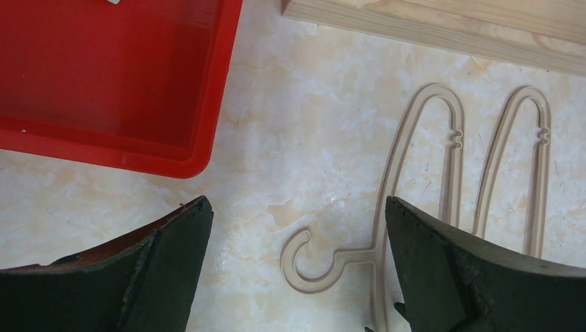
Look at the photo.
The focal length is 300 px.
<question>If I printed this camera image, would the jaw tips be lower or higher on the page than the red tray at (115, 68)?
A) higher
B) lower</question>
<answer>B) lower</answer>
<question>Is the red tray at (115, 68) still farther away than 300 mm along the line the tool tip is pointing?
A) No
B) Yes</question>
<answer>A) No</answer>
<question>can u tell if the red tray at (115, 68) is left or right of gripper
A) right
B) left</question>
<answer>B) left</answer>
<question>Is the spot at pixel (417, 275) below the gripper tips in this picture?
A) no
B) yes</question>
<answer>B) yes</answer>
